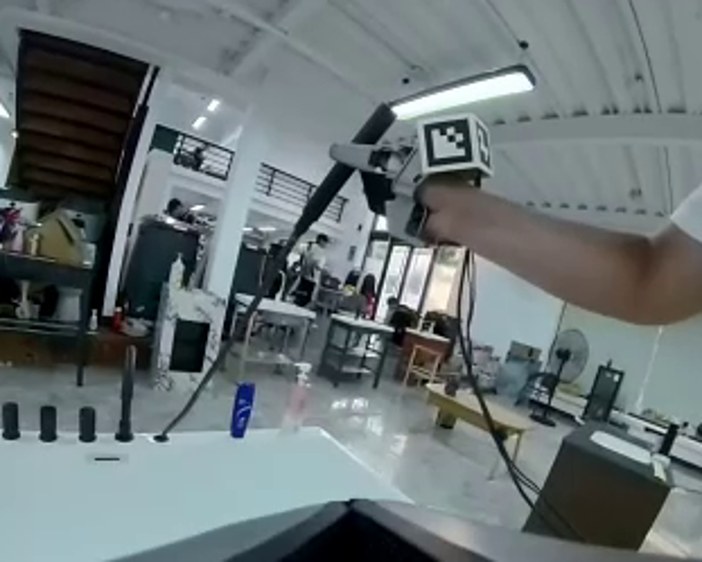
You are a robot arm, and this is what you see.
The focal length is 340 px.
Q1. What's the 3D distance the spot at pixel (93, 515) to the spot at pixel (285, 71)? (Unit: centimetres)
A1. About 345.0 cm.

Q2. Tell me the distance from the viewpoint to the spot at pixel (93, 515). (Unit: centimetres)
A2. About 50.1 cm.

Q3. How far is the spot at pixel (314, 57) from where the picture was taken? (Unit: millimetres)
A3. About 2449 mm.

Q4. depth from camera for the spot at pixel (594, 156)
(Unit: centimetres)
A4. About 282.4 cm.

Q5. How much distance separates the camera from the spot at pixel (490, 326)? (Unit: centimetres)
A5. About 473.2 cm.

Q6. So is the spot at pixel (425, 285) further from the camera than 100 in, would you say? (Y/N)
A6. Y.

